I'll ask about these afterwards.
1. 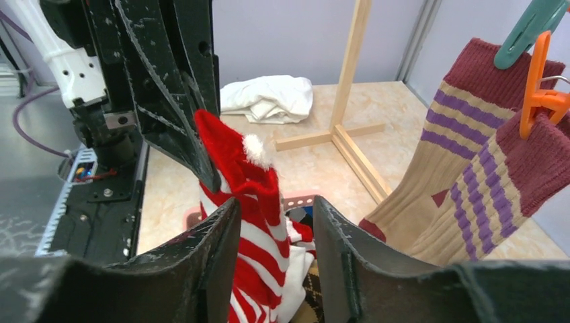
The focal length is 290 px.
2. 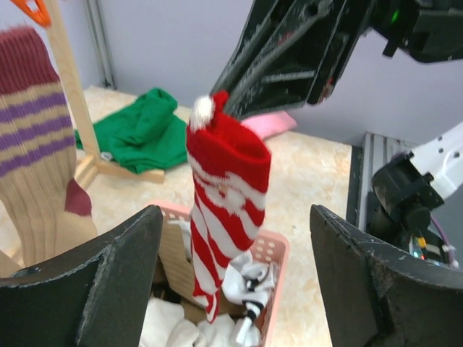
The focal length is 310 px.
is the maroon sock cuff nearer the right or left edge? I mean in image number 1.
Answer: right
